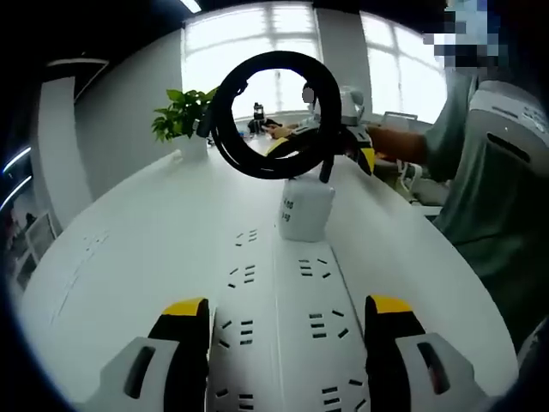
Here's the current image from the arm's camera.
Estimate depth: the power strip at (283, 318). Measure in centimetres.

9.4 centimetres

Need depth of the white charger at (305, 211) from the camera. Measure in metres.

0.138 metres

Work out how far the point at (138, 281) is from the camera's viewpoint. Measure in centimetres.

15.1 centimetres

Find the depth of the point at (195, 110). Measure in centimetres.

61.2 centimetres

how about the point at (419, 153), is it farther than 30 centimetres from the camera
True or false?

true

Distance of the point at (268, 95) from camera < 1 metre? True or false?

false

